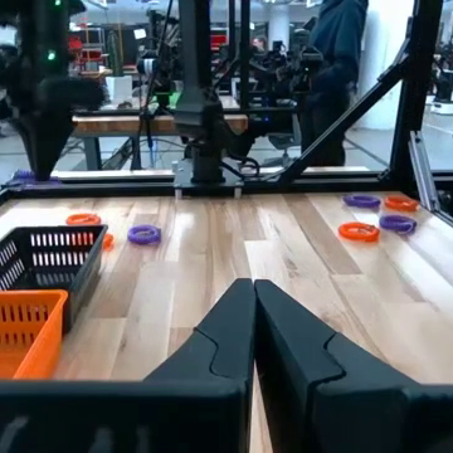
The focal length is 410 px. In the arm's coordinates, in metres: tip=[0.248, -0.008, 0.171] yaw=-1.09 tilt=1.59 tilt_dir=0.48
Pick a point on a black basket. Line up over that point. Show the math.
Black basket: pixel (47, 257)
Spot straight below the gripper: below the picture
Error right in the picture ≈ -0.226 m
Error up in the picture ≈ 0.355 m
Picture right, in the arm's axes = (cos(yaw), sin(yaw)) = (cos(-1.09), sin(-1.09)) = (0.462, -0.887)
Picture up, in the arm's axes = (-sin(yaw), cos(yaw)) = (0.887, 0.462)
Move = error right × picture right + error up × picture up = -0.226 × (0.462, -0.887) + 0.355 × (0.887, 0.462) = (0.210, 0.364) m
New position = tip + move = (0.248, -0.008) + (0.210, 0.364) = (0.458, 0.356) m
Length of the move = √(0.210² + 0.364²) = 0.420 m
Lined up before moving (within 0.02 m)? 0.420 ≥ 0.02, so no
